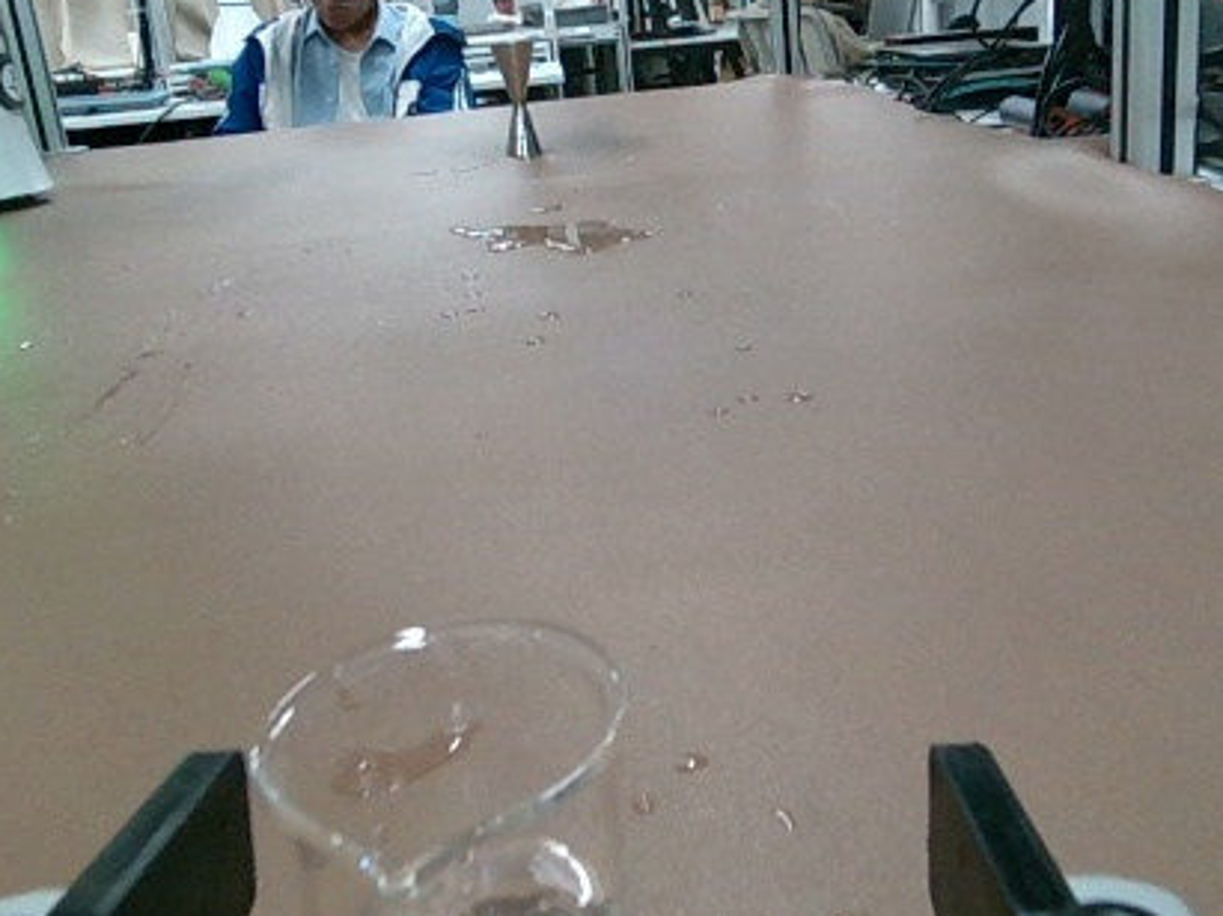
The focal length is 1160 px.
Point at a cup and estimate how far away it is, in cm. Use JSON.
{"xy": [435, 768], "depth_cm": 23.5}
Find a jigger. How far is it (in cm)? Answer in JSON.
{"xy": [516, 55], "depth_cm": 123.6}
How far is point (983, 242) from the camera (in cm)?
64.4
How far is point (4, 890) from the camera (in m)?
0.21
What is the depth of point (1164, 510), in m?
0.32
